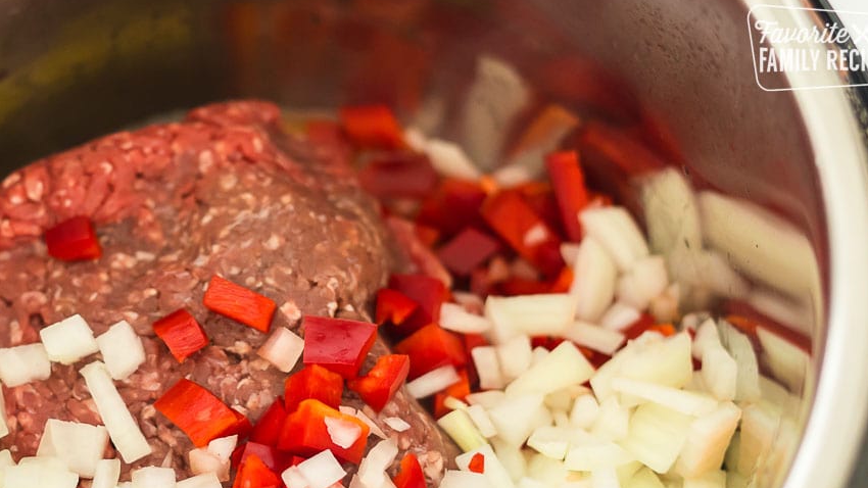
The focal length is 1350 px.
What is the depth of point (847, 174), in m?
0.267
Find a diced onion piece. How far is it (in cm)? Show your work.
Position in the image: (114, 412)
Edge pixels: (89, 364), (140, 458)
Size in the image = sqrt((140 - 89)^2 + (458 - 364)^2) = 107 px
True size: about 2.4 cm
Depth = focal length * true size / size in the image = 1350 * 2.4 / 107 = 30.3 cm
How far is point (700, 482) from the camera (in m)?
0.307
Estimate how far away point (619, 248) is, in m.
0.357
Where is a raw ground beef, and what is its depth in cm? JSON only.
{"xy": [156, 274], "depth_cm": 31.7}
